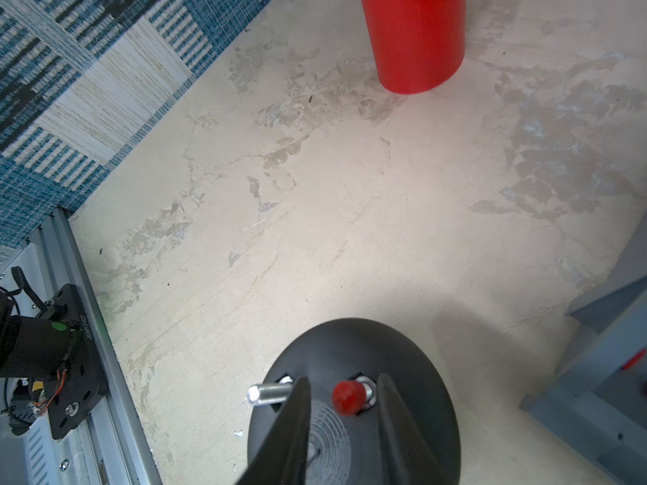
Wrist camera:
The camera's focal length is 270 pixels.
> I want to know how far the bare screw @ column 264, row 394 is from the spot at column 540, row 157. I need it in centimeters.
28.7 cm
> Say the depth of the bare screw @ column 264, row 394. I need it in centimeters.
12.0 cm
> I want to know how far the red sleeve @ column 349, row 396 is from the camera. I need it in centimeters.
10.9 cm
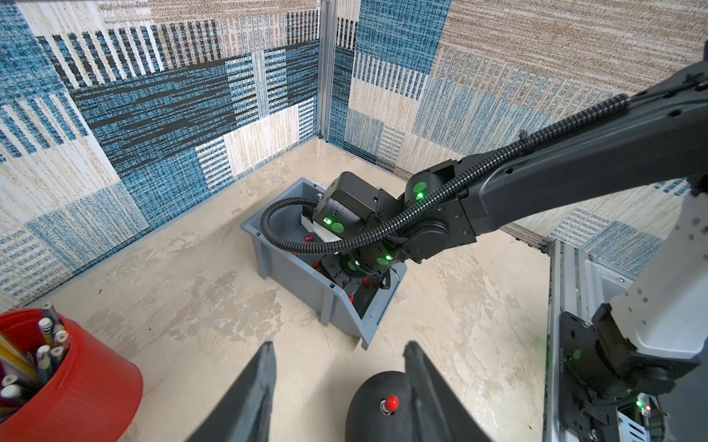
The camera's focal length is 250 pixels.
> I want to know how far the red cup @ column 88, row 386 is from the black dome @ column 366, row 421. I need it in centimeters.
27.4 cm
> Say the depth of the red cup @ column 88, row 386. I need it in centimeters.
23.9 cm
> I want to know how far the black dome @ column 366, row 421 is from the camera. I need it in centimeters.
25.4 cm
